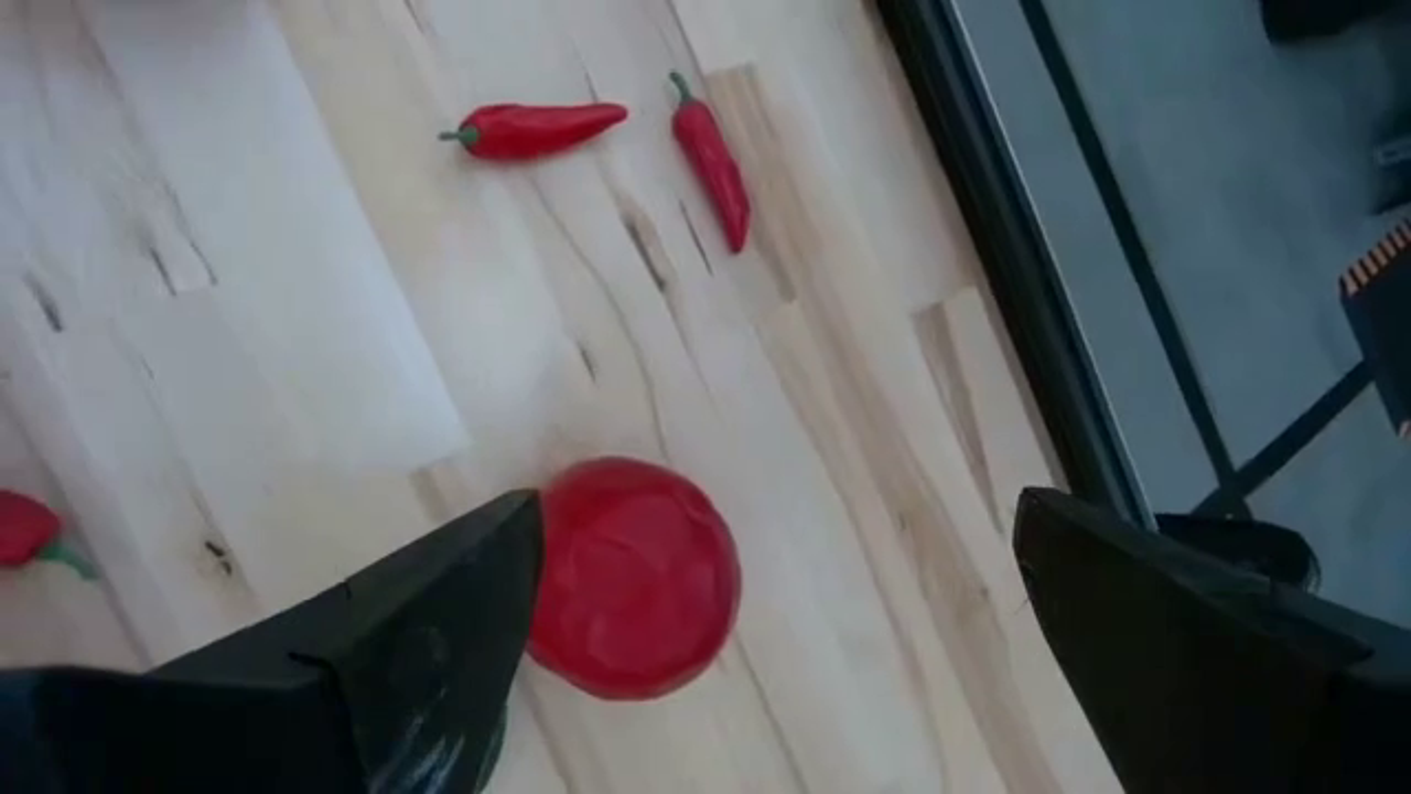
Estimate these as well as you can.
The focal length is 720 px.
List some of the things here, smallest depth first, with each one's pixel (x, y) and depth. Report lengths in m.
- red chili pepper: [27, 526]; 0.171 m
- red tomato: [640, 589]; 0.183 m
- red chili pepper: [497, 131]; 0.225 m
- red chili pepper: [695, 126]; 0.256 m

